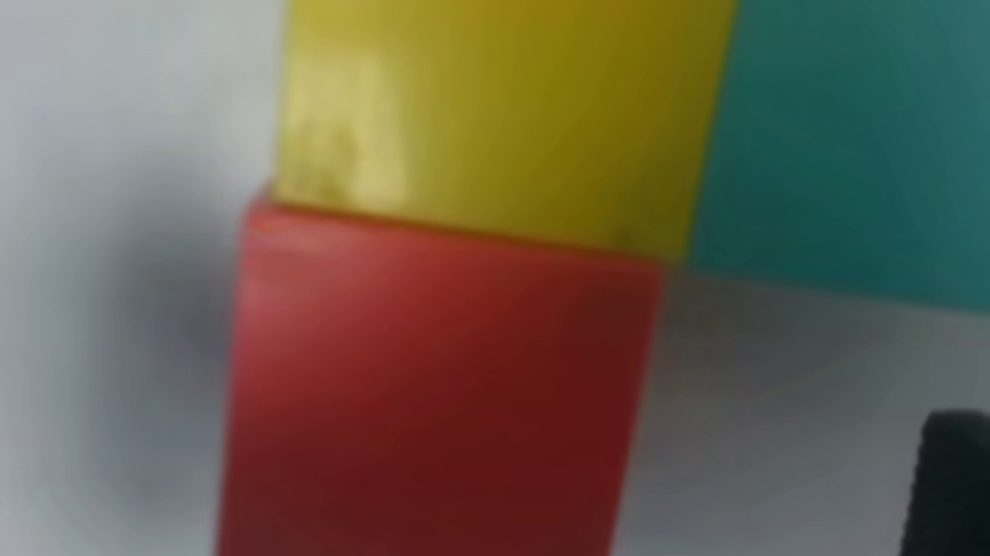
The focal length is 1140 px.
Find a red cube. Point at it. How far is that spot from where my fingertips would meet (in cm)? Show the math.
Where the fingertips would meet: at (416, 481), depth ≈ 12.0 cm
Red cube: at (436, 384), depth ≈ 10.8 cm
Ahead = object depth - fingertip depth = 10.8 - 12.0 = -1.2 cm
Right of the fingertips ≈ 0.2 cm
Down from the fingertips ≈ -1.2 cm
Straight-line distance = √(ahead² + right² + down²) = √((-1.2)² + 0.2² + (-1.2)²) = 1.7 cm
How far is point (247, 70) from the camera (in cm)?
14.4
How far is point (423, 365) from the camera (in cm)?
10.7
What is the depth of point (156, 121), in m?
0.146
